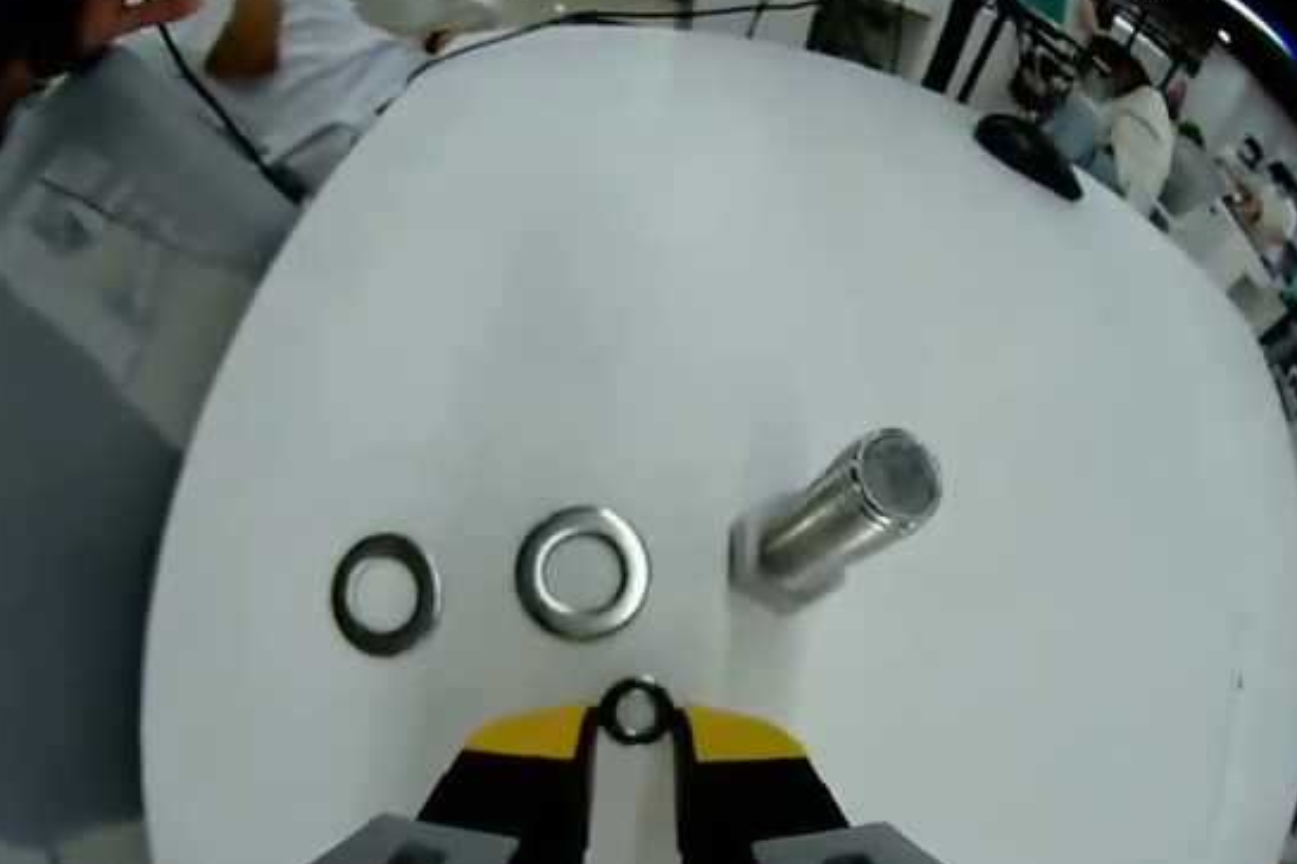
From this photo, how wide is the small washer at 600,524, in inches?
roughly 1.4 inches

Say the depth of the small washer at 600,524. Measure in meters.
roughly 0.138 meters

